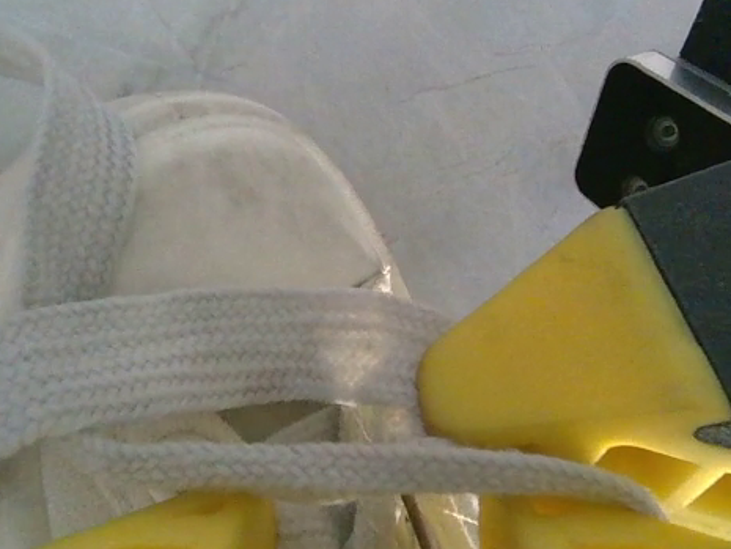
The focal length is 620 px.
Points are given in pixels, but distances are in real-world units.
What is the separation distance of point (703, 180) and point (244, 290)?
69 millimetres

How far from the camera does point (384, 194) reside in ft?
0.630

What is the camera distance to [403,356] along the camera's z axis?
0.304ft

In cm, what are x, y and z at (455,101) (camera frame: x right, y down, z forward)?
(3.1, -6.1, 21.6)

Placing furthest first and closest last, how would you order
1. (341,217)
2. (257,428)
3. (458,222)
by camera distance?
(458,222) → (341,217) → (257,428)

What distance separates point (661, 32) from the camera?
304 millimetres

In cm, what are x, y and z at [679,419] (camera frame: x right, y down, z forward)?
(3.5, 1.6, 6.7)

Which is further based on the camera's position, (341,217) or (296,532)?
(341,217)

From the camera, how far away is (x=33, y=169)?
0.087 meters

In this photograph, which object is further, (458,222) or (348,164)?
(458,222)

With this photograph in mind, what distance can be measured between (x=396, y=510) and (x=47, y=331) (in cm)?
5.8

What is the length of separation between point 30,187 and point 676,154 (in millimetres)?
136

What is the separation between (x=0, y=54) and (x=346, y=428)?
11.7 cm

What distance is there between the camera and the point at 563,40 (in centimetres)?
25.7

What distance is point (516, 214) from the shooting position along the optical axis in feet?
0.732

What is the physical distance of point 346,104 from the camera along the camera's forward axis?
19.0cm

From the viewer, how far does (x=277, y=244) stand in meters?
0.106

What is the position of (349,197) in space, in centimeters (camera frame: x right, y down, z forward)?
(-0.3, -1.5, 12.0)

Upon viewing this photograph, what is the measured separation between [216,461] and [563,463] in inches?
1.68

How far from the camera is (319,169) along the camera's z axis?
11.6 centimetres

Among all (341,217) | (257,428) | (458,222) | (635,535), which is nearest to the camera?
(635,535)

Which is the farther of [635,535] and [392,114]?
[392,114]

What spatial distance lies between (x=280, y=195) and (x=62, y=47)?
3.14 inches
